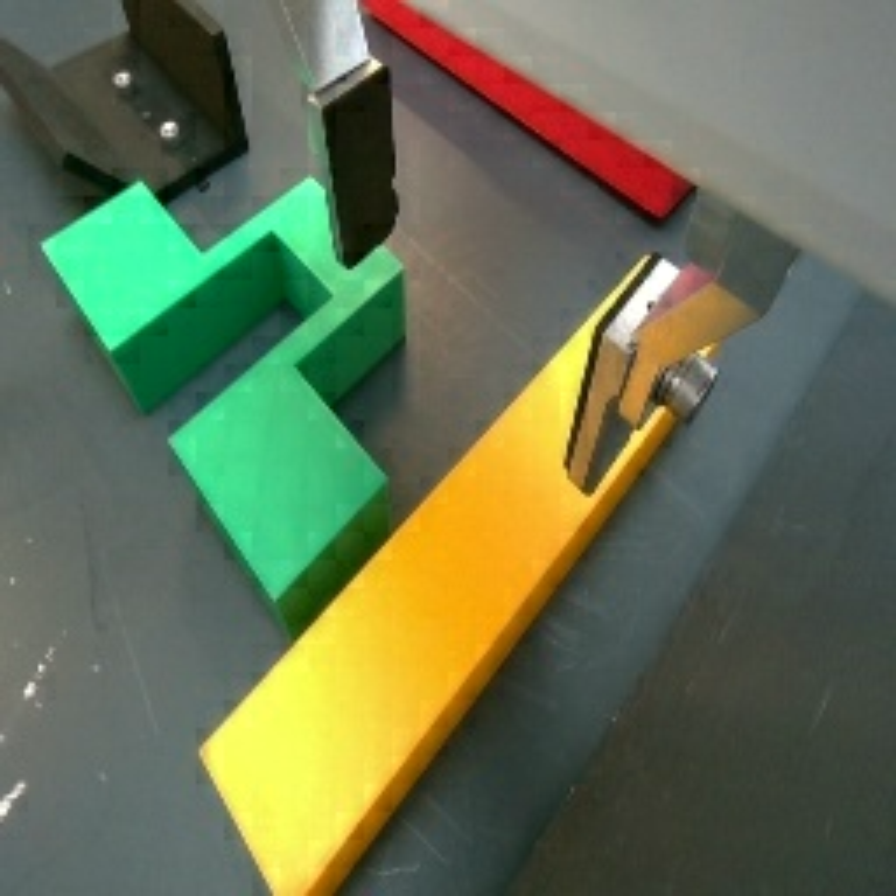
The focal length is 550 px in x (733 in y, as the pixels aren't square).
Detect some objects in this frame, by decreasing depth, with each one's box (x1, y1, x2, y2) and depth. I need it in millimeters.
black metal bracket: [0, 0, 248, 200], 302 mm
red flat bar: [364, 0, 693, 220], 270 mm
green plastic block: [46, 182, 406, 637], 174 mm
yellow rectangular block: [203, 298, 672, 892], 135 mm

